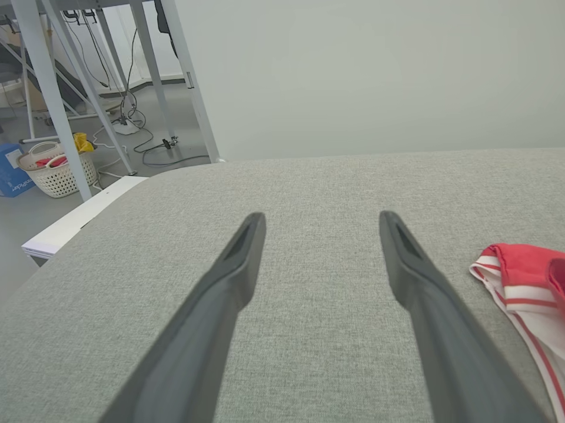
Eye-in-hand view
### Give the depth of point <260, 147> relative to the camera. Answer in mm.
About 717 millimeters

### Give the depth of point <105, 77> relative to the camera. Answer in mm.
About 2329 millimeters

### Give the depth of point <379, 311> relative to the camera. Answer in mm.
About 206 millimeters

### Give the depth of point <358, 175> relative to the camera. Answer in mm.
About 362 millimeters

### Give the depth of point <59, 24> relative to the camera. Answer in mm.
About 1045 millimeters

